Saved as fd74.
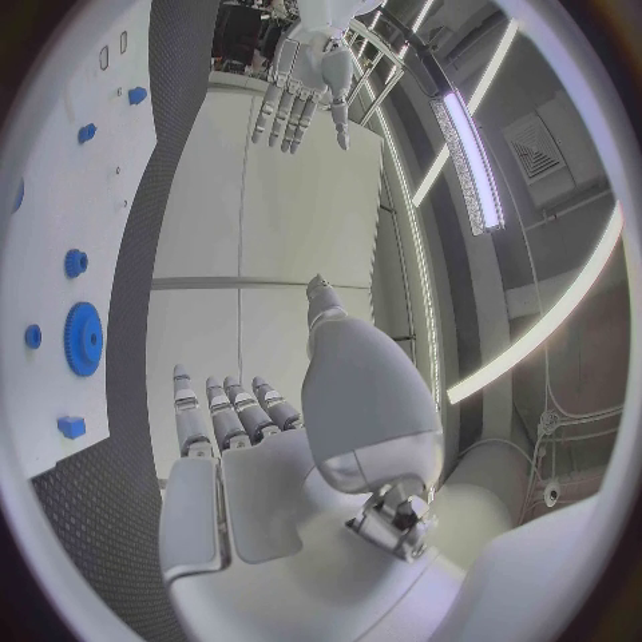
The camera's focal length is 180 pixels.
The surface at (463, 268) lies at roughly 5.5 feet from the camera.
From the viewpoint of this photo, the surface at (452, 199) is 5.6 feet away.
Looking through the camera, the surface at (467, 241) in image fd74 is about 5.3 feet away.
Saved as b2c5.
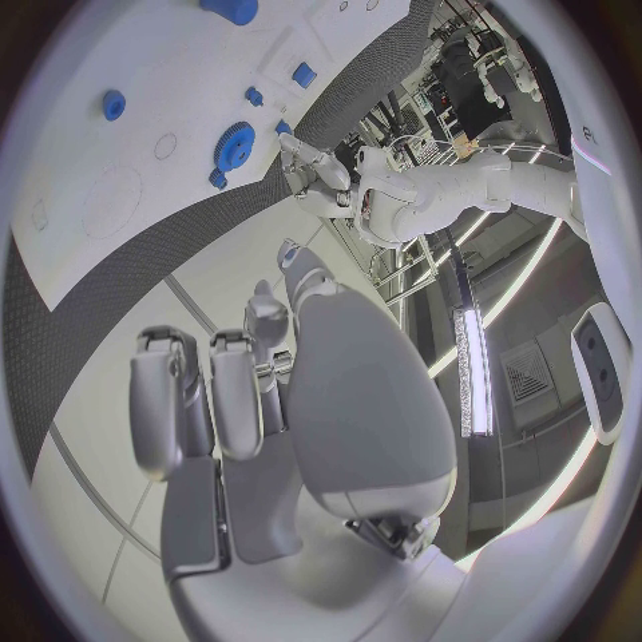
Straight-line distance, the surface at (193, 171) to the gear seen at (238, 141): 0.2 feet.
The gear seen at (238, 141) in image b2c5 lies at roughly 0.6 feet from the camera.
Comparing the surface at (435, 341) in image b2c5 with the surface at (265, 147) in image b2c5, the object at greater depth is the surface at (435, 341) in image b2c5.
